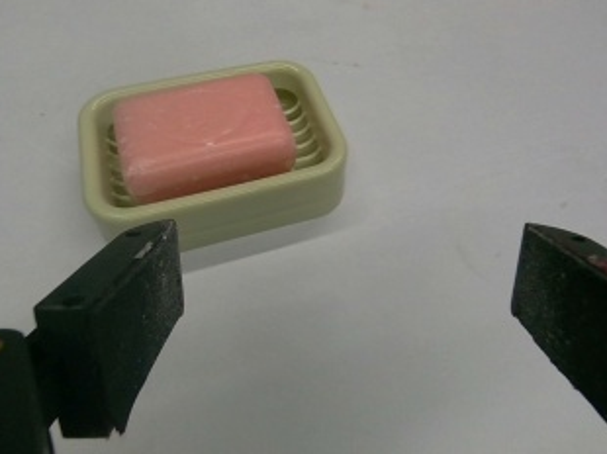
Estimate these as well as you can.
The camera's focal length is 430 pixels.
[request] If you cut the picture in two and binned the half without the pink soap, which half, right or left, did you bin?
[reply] right
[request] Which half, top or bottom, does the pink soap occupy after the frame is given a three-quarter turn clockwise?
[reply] bottom
